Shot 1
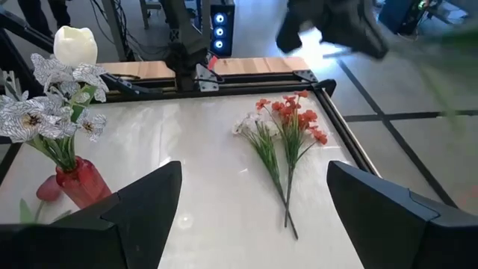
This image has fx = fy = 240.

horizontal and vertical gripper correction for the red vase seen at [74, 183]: left 10 in / down 5 in
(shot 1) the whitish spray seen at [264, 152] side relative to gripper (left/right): right
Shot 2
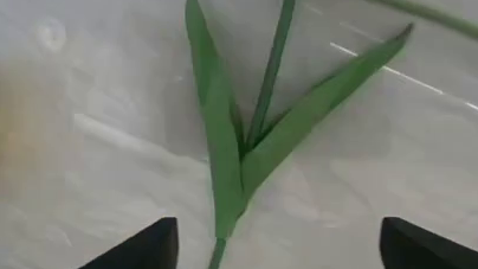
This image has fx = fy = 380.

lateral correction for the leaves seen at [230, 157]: left
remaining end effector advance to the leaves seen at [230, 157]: 3 in
